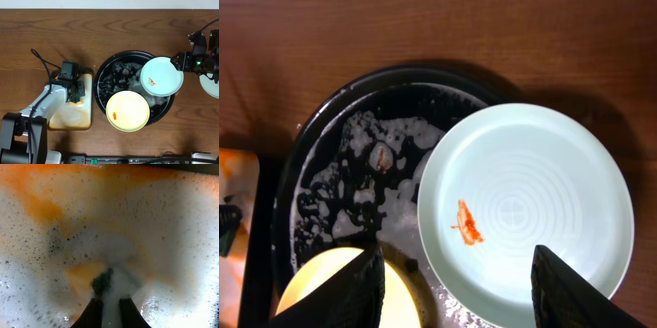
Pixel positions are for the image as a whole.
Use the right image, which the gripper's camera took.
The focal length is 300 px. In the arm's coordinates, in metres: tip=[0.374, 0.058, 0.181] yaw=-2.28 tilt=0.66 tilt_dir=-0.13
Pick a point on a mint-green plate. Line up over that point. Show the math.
Mint-green plate: at (530, 209)
Going straight down, the gripper lands at: (534, 224)
Gap right in the picture ≈ -0.003 m
Gap up in the picture ≈ 0.012 m
Picture right, in the arm's axes = (cos(yaw), sin(yaw)) = (cos(-2.28), sin(-2.28)) = (-0.651, -0.759)
Picture up, in the arm's axes = (-sin(yaw), cos(yaw)) = (0.759, -0.651)
Move = gap right × picture right + gap up × picture up = -0.003 × (-0.651, -0.759) + 0.012 × (0.759, -0.651) = (0.011, -0.006) m
Goal = tip + move = (0.374, 0.058) + (0.011, -0.006) = (0.385, 0.052) m
Length of the move = √(0.011² + (-0.006)²) = 0.013 m
Lined up before moving (within 0.02 m)? 0.013 < 0.02, so yes
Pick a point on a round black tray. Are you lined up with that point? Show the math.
Round black tray: at (294, 183)
Going straight down, the gripper lands at: (534, 224)
Gap right in the picture ≈ -0.304 m
Gap up in the picture ≈ 0.040 m
Picture right, in the arm's axes = (cos(yaw), sin(yaw)) = (cos(-2.28), sin(-2.28)) = (-0.651, -0.759)
Picture up, in the arm's axes = (-sin(yaw), cos(yaw)) = (0.759, -0.651)
Move = gap right × picture right + gap up × picture up = -0.304 × (-0.651, -0.759) + 0.040 × (0.759, -0.651) = (0.228, 0.205) m
Goal = tip + move = (0.374, 0.058) + (0.228, 0.205) = (0.602, 0.263) m
Length of the move = √(0.228² + 0.205²) = 0.307 m
Lined up (within 0.02 m)? 0.307 ≥ 0.02, so no
